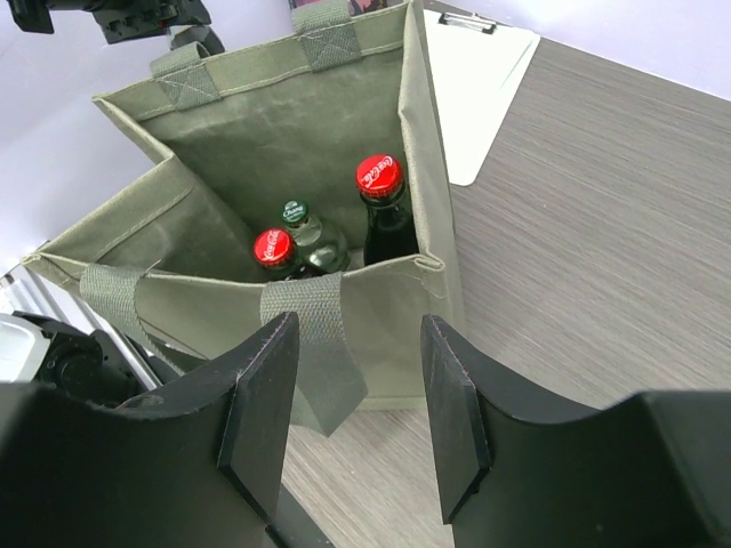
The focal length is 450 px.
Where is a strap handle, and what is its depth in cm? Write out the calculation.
Pixel: (323, 25)
Opposite edges: (299, 42), (352, 26)
Size in the image = √((352 − 299)² + (42 − 26)²) = 55 px
Actual size ≈ 3.8 cm
Distance from the camera = focal length × actual size ÷ size in the image = 450 × 3.8 ÷ 55 = 31.1 cm
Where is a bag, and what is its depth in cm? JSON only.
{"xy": [249, 130], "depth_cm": 36.6}
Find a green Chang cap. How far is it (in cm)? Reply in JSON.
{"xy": [295, 214], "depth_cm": 39.7}
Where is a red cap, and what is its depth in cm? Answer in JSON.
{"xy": [379, 174], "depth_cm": 25.0}
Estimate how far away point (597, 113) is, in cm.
59.1
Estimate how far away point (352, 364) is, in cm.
24.1
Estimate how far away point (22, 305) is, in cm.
63.6
